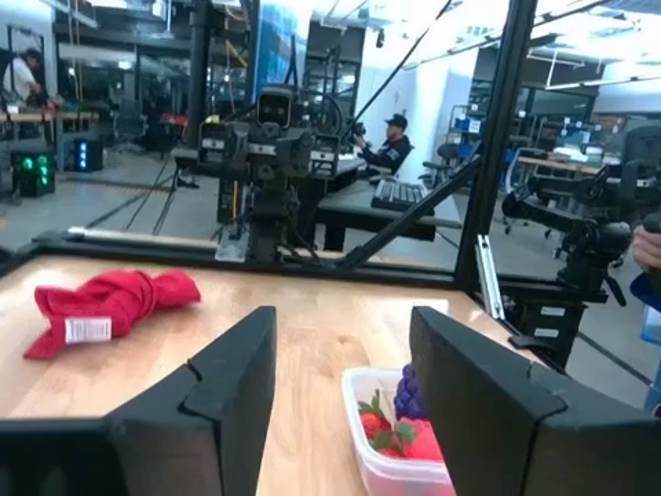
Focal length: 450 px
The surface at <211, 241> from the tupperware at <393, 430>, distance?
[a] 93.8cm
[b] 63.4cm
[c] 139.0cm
b
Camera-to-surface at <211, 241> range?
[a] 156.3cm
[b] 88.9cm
b
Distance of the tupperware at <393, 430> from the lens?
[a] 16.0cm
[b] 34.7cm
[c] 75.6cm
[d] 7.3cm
b
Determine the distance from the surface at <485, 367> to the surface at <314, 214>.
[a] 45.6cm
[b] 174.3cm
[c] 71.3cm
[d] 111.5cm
d
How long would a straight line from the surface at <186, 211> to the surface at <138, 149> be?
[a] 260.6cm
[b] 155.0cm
b
